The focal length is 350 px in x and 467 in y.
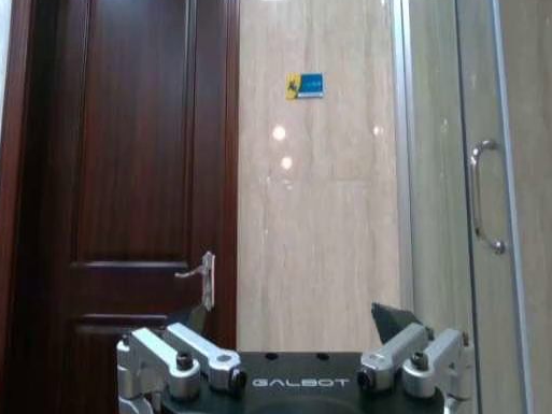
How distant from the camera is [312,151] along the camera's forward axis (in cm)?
117.0

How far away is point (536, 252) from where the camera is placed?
1070 millimetres

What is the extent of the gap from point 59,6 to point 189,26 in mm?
555

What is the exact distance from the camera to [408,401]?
130mm

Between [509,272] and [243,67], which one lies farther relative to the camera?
[243,67]

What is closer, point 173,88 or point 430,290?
point 430,290

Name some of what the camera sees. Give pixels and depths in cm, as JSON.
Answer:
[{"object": "small blue-and-yellow sign", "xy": [305, 85], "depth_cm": 119.7}]

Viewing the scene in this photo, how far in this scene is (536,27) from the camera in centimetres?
115.0

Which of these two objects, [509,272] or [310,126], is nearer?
[509,272]

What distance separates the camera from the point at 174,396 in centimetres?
12.7

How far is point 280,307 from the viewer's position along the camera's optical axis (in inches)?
44.05

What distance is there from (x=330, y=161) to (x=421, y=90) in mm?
336

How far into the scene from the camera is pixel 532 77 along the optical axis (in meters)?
1.131

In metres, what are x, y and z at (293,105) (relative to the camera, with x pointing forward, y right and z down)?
(1.192, 0.058, -0.260)

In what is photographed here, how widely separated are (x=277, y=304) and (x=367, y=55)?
0.703 metres

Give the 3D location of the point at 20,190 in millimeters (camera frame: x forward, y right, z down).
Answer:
(1222, -911, -44)

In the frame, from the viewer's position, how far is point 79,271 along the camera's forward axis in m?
1.276

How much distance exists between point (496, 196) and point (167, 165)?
104.6cm
